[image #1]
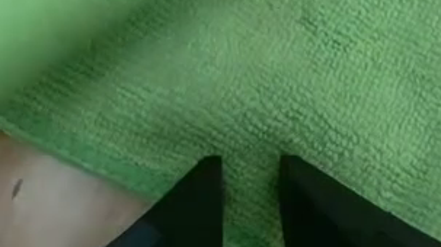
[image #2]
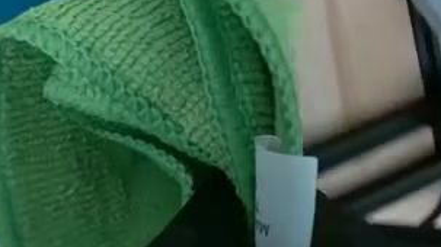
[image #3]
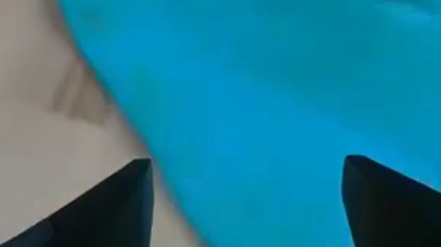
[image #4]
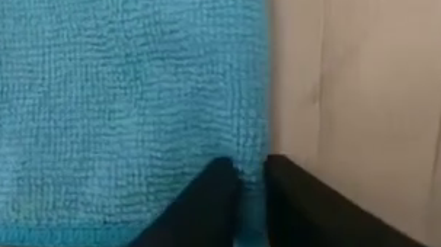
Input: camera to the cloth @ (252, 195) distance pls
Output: About 100 mm
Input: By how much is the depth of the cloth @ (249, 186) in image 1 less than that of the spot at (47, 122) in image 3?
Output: 75 mm
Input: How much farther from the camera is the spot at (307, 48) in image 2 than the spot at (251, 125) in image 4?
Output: 256 mm
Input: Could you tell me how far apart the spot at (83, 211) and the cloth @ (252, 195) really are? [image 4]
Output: About 38 mm
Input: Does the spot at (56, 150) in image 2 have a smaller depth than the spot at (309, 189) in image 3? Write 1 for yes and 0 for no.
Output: 1
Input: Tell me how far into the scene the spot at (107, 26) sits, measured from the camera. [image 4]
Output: About 106 mm
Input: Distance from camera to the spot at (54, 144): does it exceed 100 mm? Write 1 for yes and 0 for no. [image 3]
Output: 1
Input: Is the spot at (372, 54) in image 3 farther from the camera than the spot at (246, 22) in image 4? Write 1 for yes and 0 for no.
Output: 1
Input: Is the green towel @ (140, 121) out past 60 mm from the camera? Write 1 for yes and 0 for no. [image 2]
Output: 1
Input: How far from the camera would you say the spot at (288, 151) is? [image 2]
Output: About 86 mm
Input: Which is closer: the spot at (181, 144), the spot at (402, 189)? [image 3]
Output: The spot at (402, 189)
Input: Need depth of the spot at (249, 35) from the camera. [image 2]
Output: About 94 mm
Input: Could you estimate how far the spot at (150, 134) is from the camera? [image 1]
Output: About 96 mm
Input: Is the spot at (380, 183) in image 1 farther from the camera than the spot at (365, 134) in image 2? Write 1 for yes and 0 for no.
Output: 0
